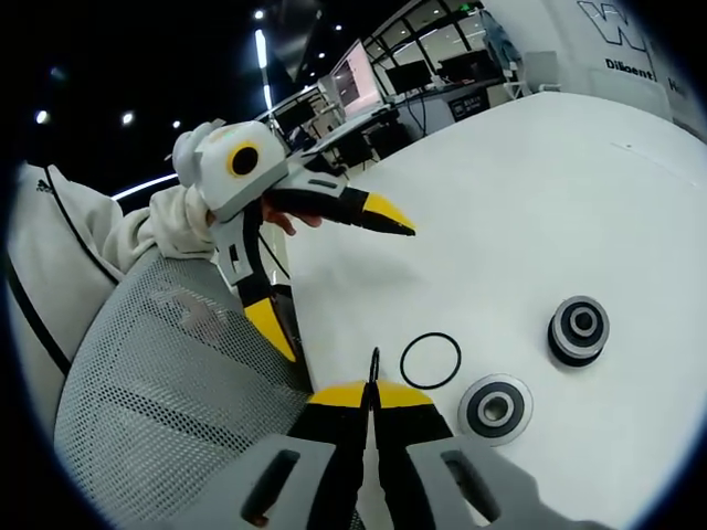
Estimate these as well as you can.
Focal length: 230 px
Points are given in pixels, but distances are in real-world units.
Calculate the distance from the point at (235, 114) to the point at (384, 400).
approx. 5.947 metres
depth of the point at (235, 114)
approx. 3.805 metres
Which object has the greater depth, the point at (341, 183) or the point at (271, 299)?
the point at (341, 183)
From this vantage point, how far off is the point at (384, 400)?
approx. 0.086 metres
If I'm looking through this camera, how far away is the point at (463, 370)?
approx. 0.131 metres
